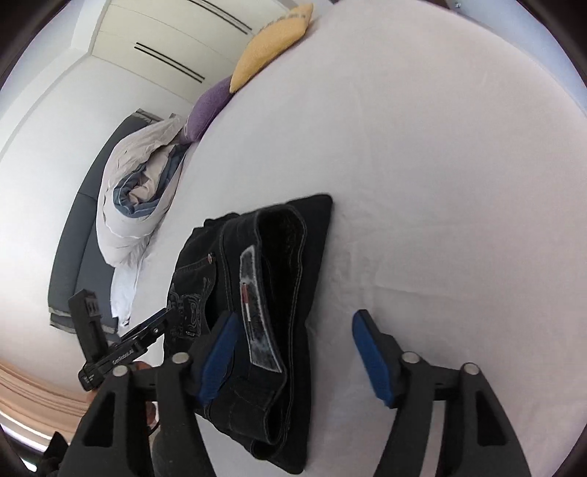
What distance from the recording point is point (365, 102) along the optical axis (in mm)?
163

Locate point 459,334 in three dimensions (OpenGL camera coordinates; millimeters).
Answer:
(71, -34, -77)

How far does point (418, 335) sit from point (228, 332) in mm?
88

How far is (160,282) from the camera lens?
530 mm

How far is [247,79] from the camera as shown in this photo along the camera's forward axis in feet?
2.056

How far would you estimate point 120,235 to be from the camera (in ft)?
2.485

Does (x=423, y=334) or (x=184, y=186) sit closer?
(x=423, y=334)

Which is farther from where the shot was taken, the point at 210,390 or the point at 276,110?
the point at 276,110

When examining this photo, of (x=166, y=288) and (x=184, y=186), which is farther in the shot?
(x=184, y=186)

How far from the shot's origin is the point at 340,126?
179 mm

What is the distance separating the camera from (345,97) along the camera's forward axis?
0.613ft

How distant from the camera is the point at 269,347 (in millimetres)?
123

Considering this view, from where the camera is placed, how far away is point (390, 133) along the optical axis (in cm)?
13.6

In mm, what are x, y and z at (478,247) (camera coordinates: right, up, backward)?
(84, 4, -80)

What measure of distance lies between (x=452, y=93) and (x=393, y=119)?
2.11 inches

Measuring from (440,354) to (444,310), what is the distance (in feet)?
0.066

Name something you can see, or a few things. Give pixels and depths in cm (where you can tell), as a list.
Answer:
- rumpled grey-and-blue duvet (135, 194): 73.5 cm
- purple cushion (207, 109): 78.0 cm
- yellow cushion (271, 48)
- waistband label (253, 312): 13.0 cm

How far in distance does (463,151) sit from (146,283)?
90.8 cm
